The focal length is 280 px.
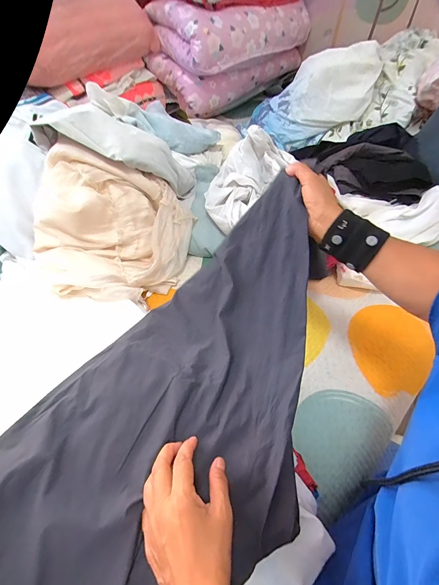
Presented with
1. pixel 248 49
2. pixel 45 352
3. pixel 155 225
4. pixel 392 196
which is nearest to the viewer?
pixel 45 352

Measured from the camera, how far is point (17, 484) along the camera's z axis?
0.26 metres

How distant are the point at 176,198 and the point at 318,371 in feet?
1.59

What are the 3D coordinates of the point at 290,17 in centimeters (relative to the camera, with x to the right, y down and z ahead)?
(27.3, -105.0, 106.2)

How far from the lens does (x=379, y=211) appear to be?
0.67 meters

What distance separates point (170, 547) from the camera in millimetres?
227

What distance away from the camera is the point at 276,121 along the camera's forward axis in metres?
0.99

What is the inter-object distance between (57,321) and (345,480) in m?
0.55

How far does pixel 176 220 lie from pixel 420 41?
3.355 ft

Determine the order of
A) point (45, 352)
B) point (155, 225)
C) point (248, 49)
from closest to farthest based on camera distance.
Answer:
point (45, 352), point (155, 225), point (248, 49)

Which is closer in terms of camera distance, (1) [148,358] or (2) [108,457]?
(2) [108,457]

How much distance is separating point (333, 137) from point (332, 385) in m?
0.82

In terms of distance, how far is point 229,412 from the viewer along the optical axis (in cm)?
33.8

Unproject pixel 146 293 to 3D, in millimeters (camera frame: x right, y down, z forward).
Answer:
(-160, 3, 607)

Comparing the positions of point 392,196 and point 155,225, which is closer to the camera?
point 155,225

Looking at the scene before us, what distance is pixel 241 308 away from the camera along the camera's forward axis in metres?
0.40

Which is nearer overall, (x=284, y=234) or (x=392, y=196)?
(x=284, y=234)

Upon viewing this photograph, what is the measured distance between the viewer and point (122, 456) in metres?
0.29

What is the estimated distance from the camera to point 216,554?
0.730 feet

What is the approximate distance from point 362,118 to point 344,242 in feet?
2.50

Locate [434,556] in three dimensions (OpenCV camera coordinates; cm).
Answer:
(12.5, 15.3, 16.1)

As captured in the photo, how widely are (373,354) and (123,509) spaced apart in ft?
1.47

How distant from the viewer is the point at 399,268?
329 millimetres
